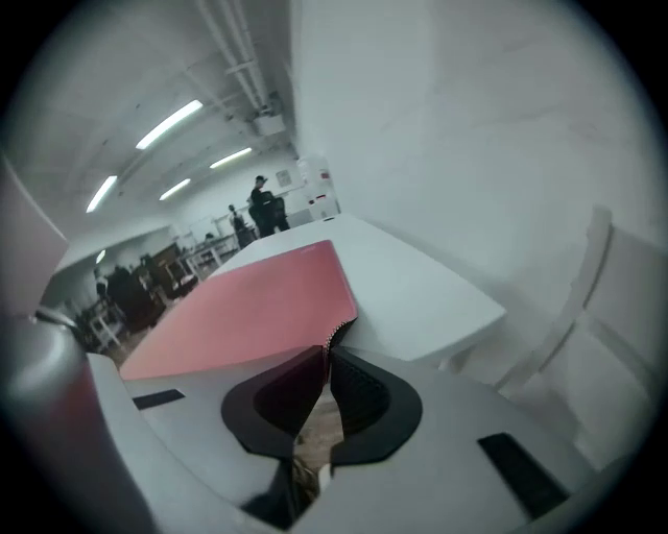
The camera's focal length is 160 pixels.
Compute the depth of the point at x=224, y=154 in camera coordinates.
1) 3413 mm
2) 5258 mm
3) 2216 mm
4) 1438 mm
1

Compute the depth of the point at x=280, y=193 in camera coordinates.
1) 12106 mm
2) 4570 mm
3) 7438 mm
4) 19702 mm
2

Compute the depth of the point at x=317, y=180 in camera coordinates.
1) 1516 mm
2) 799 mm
1

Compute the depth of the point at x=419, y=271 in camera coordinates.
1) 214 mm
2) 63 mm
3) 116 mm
1

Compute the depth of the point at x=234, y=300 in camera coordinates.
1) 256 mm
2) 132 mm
1

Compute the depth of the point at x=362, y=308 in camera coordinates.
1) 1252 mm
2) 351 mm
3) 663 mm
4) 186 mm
4

